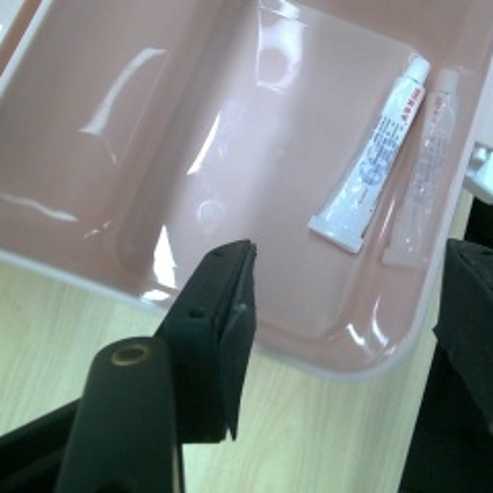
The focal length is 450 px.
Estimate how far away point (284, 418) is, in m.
0.261
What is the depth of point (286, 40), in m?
0.292
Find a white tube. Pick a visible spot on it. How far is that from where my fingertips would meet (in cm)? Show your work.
Where the fingertips would meet: at (344, 276), depth ~ 11.4 cm
White tube: at (374, 155), depth ~ 26.8 cm
Ahead = object depth - fingertip depth = 26.8 - 11.4 = 15.4 cm
Right of the fingertips ~ 3.2 cm
Down from the fingertips ~ -6.3 cm
Total distance = sqrt(ahead**2 + right**2 + down**2) = sqrt(15.4**2 + 3.2**2 + (-6.3)**2) = 16.9 cm
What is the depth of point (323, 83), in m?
0.290
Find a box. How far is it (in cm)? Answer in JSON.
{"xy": [77, 155], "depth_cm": 20.3}
